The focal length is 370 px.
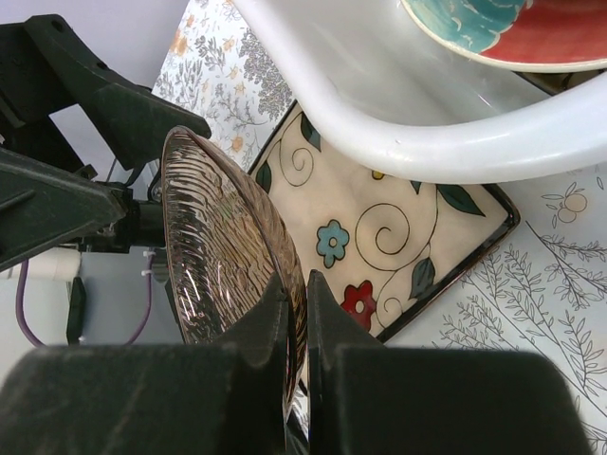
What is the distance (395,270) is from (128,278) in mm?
532

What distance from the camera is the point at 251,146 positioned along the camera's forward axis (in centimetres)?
41.0

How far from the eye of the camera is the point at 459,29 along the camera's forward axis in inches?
7.07

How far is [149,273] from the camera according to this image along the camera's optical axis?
22.45 inches

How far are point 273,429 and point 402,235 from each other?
20.8 centimetres

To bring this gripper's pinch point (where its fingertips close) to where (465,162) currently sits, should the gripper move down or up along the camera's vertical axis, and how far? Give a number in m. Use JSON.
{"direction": "up", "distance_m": 0.036}

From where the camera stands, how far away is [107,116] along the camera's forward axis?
235mm

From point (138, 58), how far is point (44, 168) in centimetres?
57.9

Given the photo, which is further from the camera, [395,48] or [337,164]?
[337,164]

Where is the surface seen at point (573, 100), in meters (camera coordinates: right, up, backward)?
(0.056, 0.027, -0.077)

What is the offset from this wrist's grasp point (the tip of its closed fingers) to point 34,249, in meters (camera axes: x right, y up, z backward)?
(-0.116, 0.011, -0.011)

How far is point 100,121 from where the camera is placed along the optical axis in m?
0.24

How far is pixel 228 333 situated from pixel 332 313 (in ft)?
0.09

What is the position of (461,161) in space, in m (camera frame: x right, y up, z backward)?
(0.039, 0.017, -0.091)

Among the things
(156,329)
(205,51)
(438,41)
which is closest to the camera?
(438,41)

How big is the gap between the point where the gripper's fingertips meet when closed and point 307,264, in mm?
172

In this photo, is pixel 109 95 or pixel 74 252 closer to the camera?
pixel 109 95

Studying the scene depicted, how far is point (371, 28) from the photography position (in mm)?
271

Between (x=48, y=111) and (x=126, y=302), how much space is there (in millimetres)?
484

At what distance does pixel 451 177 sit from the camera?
0.09 metres

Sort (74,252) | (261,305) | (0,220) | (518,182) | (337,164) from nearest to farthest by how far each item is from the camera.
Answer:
(261,305) < (0,220) < (518,182) < (337,164) < (74,252)

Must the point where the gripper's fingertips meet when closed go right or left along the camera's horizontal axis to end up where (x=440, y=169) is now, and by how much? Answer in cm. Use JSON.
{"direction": "right", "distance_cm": 3.6}

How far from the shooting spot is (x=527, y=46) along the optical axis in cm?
15.9

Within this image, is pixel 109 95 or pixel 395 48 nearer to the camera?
pixel 109 95

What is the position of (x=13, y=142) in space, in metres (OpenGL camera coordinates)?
(-0.167, 0.051, -0.212)

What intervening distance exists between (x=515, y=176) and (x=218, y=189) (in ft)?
0.46

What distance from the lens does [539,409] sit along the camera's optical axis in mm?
30
